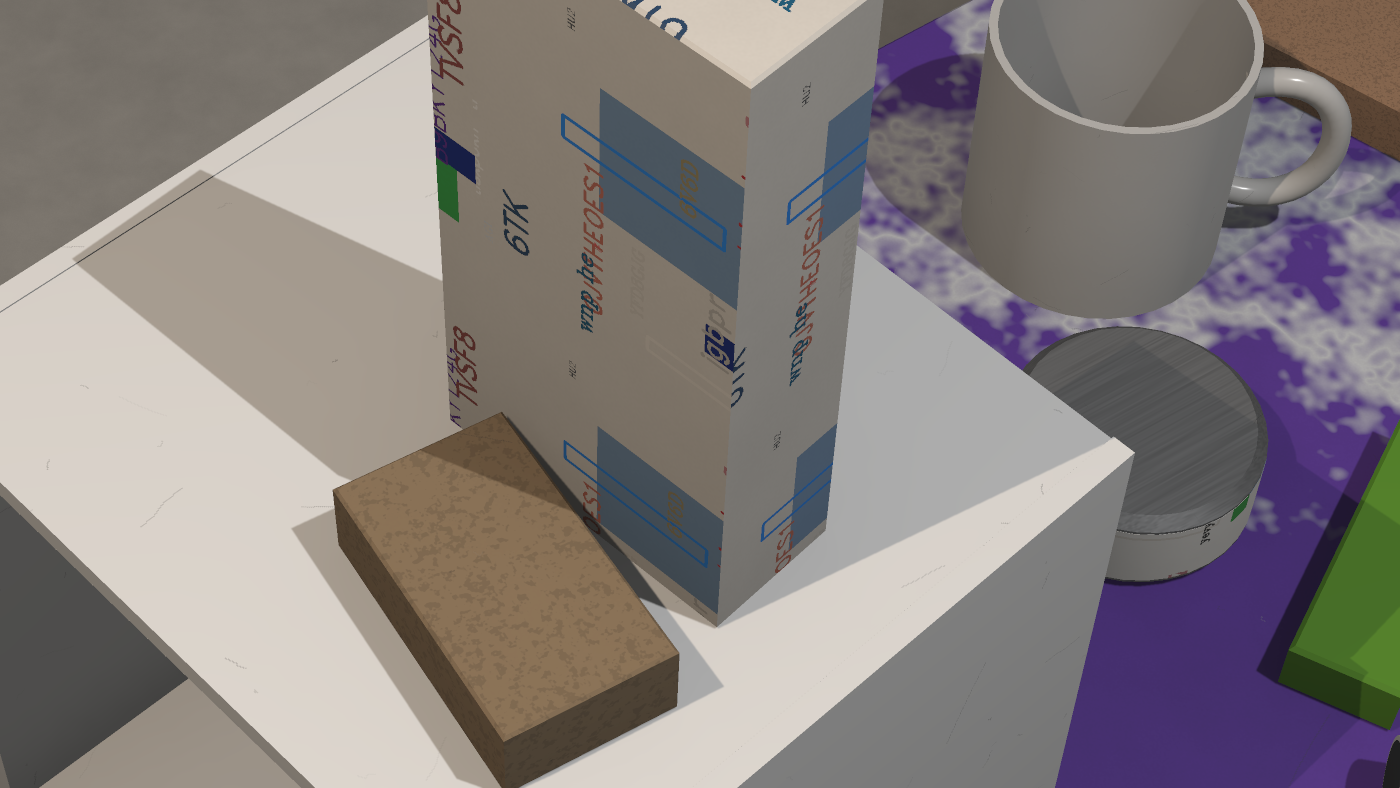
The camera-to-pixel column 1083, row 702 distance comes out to 36.9 inches.
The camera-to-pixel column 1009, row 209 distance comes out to 40.0 inches.
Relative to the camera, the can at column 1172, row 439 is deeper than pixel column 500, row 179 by 12.4 inches.
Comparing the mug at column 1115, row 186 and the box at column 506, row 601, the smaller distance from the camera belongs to the box.
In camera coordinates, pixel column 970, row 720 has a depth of 30.0 inches.
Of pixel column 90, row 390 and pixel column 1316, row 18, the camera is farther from pixel column 1316, row 18.
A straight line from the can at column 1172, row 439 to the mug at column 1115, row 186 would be 3.5 inches long.
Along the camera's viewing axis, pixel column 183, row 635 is 27.2 inches out.
